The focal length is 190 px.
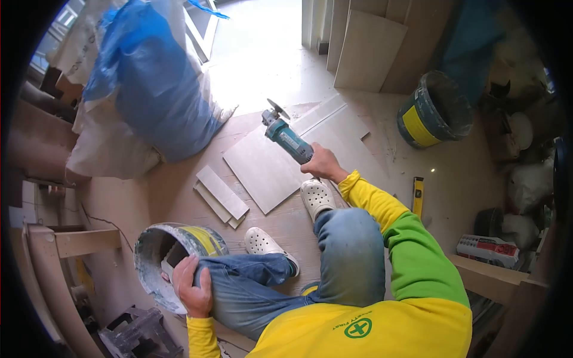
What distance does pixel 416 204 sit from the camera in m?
0.726

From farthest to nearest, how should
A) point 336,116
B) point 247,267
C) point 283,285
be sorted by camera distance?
1. point 336,116
2. point 283,285
3. point 247,267

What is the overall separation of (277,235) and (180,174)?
55.3 centimetres

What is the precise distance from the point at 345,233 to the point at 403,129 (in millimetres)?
740

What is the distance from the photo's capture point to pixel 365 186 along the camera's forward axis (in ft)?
1.364

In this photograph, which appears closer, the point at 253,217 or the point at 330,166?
the point at 330,166

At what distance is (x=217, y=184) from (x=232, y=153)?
0.156m

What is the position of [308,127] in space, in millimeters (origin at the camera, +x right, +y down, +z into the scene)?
(91, -231, 785)

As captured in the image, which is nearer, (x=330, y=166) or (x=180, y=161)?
(x=330, y=166)

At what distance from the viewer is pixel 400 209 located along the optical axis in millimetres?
339

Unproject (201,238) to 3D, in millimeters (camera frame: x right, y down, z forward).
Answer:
(-300, 204, 575)

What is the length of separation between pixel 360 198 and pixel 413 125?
53.3 cm

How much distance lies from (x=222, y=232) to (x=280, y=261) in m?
0.316

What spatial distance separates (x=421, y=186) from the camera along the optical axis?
72.5 cm

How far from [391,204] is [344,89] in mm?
697

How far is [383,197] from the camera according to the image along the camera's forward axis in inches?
14.94

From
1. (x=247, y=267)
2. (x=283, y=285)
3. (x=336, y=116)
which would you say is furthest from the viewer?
(x=336, y=116)

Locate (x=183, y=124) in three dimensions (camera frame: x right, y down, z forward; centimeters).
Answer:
(-39.6, -21.3, 59.6)

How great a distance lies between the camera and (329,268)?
31.0 cm

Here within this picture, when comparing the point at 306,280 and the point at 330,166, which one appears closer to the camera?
the point at 330,166

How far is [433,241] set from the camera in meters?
0.235

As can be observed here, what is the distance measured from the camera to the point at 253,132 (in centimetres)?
81.1

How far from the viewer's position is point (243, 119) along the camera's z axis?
821mm
